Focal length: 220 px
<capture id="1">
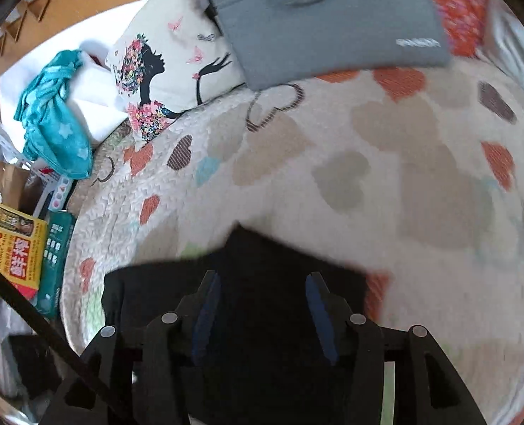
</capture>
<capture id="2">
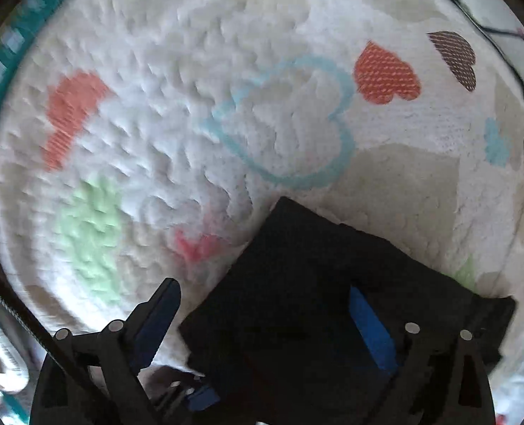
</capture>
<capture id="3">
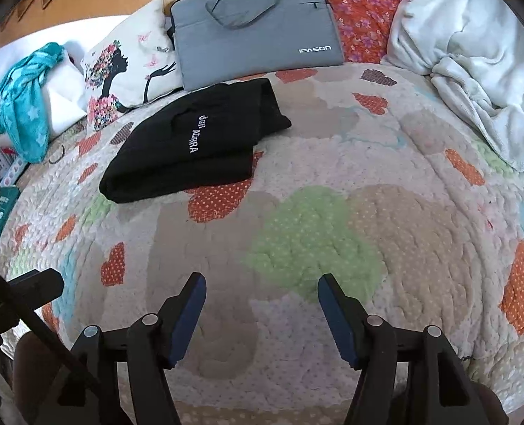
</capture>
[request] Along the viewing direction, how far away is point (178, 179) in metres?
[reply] About 0.198 m.
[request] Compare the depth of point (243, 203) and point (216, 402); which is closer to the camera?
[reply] Point (216, 402).
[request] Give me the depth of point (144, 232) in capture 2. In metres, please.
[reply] About 0.111 m.
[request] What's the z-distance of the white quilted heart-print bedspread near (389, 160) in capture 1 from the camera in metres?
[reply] About 0.195 m.
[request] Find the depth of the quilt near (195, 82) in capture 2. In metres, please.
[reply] About 0.105 m.
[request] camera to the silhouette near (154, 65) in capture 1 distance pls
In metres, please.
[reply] About 0.339 m.
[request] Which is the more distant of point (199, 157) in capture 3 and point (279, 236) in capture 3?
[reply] Point (199, 157) in capture 3.
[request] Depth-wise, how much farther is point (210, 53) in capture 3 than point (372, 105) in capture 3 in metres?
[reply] About 0.132 m.
